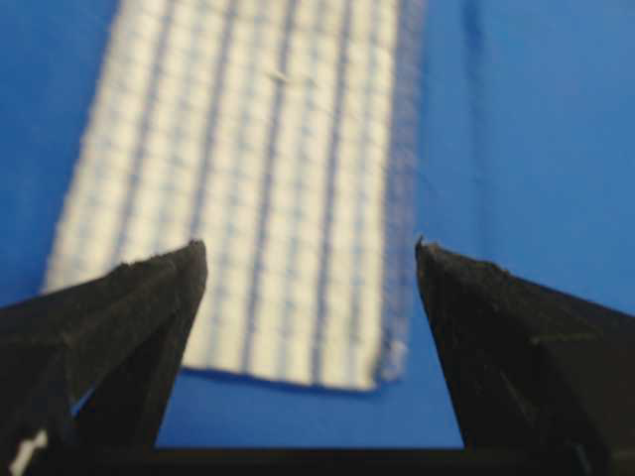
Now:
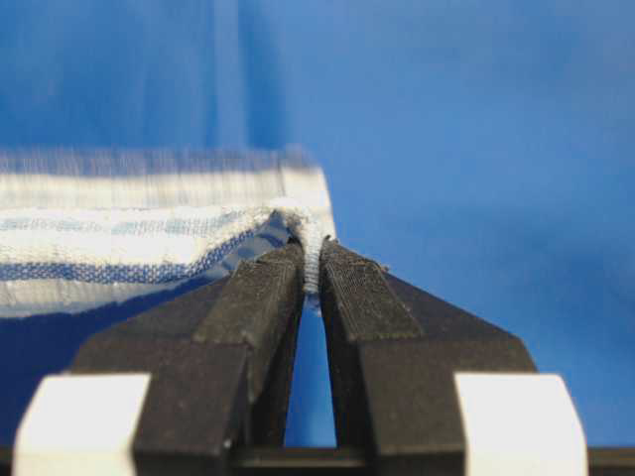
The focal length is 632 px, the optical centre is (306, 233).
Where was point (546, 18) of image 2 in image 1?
out of view
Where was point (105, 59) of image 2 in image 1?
out of view
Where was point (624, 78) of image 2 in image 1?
out of view
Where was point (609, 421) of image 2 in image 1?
out of view
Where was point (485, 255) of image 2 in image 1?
out of view
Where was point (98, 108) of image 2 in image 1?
out of view
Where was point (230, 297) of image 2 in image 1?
on the gripper
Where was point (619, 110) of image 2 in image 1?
out of view
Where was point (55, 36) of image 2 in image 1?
out of view
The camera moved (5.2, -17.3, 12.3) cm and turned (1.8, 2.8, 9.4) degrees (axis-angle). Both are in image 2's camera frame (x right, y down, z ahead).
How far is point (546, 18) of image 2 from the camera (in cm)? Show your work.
Match in image 1: out of view, so can't triangulate
Depth by eye ≈ 29.3 cm
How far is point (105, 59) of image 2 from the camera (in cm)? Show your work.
Match in image 1: out of view, so can't triangulate
Depth by eye ≈ 25.5 cm
